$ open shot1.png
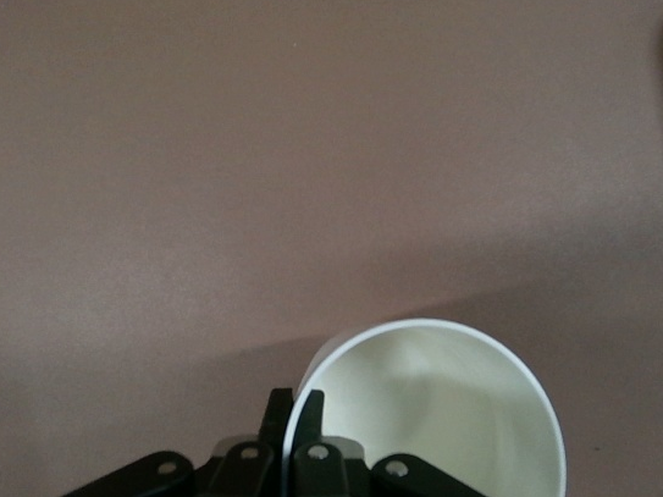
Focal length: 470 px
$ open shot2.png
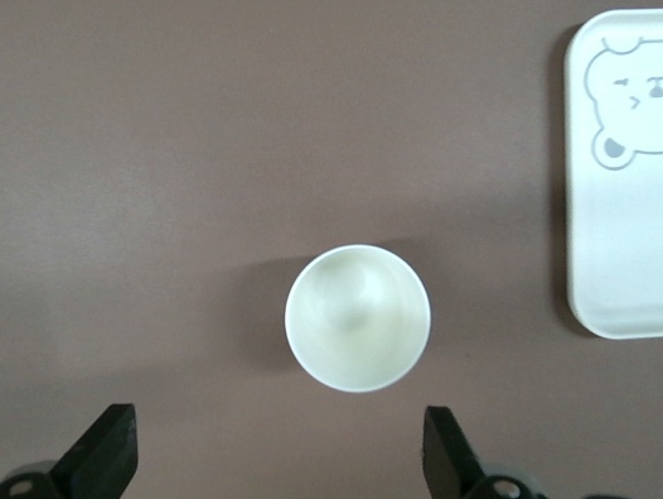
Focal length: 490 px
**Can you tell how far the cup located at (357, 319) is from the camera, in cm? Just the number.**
33.7

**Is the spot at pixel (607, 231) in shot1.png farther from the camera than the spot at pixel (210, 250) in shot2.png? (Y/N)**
N

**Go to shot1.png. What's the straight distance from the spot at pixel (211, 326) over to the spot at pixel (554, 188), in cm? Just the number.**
19.3

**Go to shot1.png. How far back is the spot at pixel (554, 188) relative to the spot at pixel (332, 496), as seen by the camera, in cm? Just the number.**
15.0

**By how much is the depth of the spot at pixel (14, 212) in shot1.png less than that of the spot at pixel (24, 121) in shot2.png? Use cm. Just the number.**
6.1

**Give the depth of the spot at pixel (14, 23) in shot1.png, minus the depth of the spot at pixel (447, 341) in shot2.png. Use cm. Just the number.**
-8.7

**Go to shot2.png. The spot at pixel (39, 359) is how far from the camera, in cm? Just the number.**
32.4

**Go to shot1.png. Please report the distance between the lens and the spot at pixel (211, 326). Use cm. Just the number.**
24.6

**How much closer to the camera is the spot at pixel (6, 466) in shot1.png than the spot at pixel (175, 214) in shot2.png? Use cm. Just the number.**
8.2

